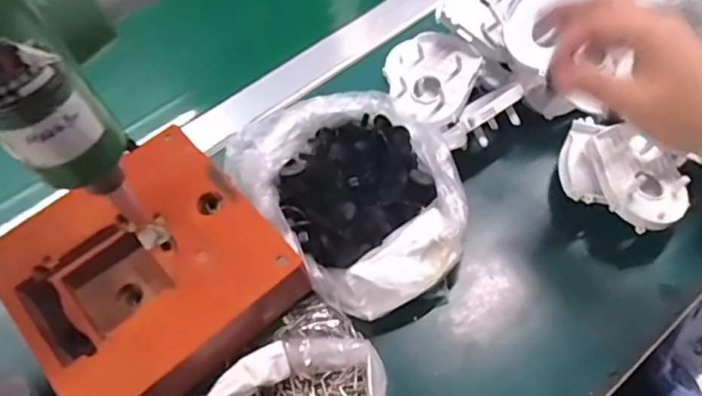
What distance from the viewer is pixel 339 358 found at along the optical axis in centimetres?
36.6

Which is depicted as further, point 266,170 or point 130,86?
point 130,86

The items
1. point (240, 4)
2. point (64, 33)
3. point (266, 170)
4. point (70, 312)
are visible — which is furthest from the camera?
point (240, 4)

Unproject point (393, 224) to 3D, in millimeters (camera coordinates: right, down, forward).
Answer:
(31, 19, 398)

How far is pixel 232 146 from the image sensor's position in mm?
449

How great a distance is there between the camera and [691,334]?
55.4 centimetres

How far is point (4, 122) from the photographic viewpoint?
237 millimetres

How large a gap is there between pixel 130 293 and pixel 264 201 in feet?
0.356

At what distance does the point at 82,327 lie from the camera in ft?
1.186

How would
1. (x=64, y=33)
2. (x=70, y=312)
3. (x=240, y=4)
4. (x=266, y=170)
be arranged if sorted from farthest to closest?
(x=240, y=4) → (x=266, y=170) → (x=70, y=312) → (x=64, y=33)

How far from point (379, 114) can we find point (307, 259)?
0.466 feet

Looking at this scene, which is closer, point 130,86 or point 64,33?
point 64,33

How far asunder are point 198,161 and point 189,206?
35 mm

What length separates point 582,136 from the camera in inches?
16.58

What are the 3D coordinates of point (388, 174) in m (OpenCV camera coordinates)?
(0.029, -0.017, 0.420)

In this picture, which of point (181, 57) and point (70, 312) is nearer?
point (70, 312)

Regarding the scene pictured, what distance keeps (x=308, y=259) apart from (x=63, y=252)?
0.155 meters

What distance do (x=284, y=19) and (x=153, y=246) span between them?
867mm

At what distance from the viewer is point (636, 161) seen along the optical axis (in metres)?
0.401

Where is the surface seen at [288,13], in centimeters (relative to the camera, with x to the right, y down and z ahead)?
(-12.0, -36.6, 115.1)

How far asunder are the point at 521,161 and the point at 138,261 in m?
0.305

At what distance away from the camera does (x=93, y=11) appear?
0.847ft

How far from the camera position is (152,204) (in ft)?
1.266
